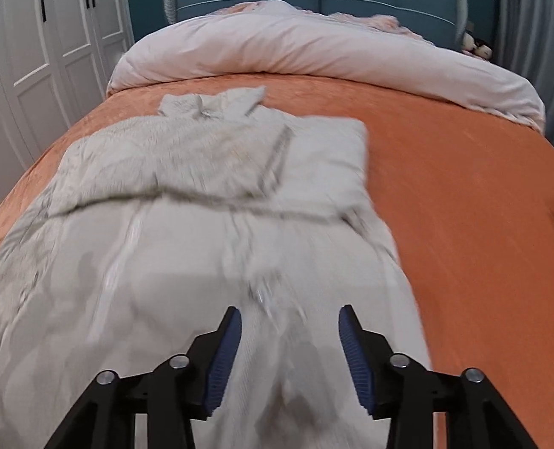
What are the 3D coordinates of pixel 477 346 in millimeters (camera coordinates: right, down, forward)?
(178, 106, 162)

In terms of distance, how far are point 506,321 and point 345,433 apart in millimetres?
200

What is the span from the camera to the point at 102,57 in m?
1.21

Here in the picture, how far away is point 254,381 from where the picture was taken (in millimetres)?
138

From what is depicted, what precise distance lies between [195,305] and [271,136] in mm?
211

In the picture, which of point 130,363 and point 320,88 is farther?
point 320,88

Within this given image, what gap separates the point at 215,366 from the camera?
0.08 meters

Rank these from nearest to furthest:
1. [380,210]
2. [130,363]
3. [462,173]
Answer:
[130,363] → [380,210] → [462,173]

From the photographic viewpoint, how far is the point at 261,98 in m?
0.43

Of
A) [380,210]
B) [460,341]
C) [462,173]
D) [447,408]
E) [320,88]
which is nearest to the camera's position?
[447,408]

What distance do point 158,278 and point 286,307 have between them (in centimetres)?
10.0

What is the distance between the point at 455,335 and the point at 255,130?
0.31 m

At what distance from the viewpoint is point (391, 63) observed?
58.2cm

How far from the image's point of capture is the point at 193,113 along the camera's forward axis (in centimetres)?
41.1

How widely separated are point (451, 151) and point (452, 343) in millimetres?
370

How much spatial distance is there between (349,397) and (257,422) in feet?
0.19

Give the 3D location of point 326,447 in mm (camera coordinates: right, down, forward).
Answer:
(27, 127, 108)

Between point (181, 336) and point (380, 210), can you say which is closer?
point (181, 336)

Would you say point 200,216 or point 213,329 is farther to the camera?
point 200,216

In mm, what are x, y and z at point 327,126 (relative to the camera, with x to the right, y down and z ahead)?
(65, -131, 327)

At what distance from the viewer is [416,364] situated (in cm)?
6.8

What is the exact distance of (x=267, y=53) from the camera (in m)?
0.67

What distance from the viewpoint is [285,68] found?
69.8 cm
